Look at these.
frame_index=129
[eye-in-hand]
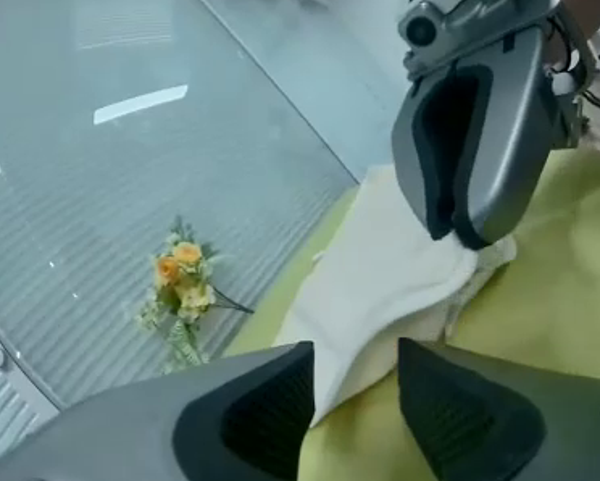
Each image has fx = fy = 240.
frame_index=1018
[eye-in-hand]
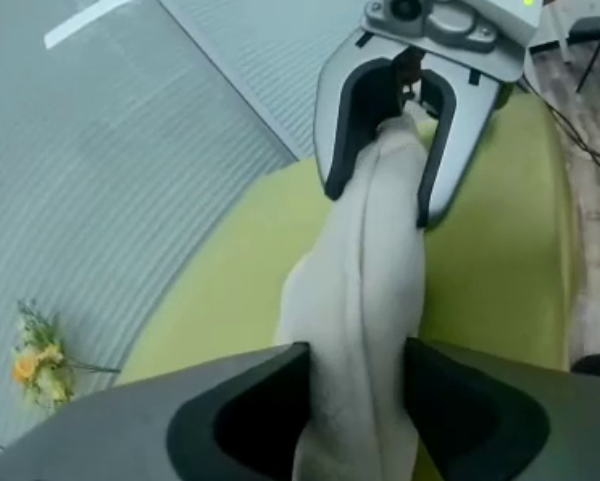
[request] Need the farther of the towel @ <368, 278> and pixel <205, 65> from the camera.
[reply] pixel <205, 65>
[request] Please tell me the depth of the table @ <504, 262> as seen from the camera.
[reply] 10.3 cm
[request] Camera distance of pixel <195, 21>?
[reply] 49.3 cm
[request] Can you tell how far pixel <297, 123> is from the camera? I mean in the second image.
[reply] 68.4 cm
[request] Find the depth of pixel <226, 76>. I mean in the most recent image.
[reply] 55.8 cm
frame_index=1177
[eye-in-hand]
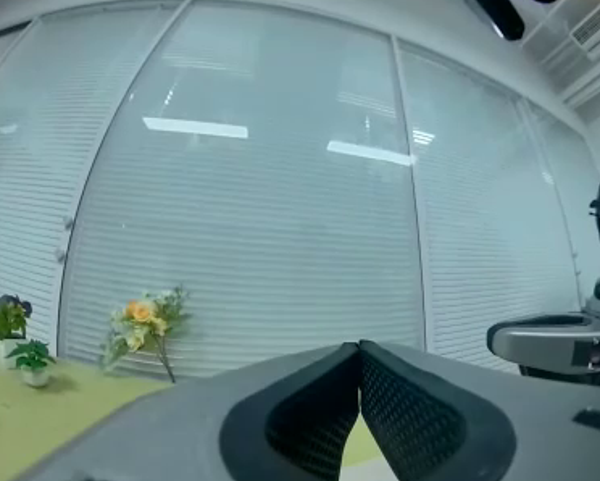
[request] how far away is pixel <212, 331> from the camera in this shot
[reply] 61.1 cm
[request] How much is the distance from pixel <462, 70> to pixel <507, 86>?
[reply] 42.5 cm
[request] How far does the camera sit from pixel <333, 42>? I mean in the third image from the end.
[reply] 154.4 cm
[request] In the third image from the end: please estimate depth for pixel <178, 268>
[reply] 38.0 cm
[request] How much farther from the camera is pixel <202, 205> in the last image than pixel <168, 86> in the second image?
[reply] 17.7 cm
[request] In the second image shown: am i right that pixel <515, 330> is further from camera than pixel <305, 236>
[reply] no
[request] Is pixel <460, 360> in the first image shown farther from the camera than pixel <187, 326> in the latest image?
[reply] no
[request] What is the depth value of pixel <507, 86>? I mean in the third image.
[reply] 105.7 cm
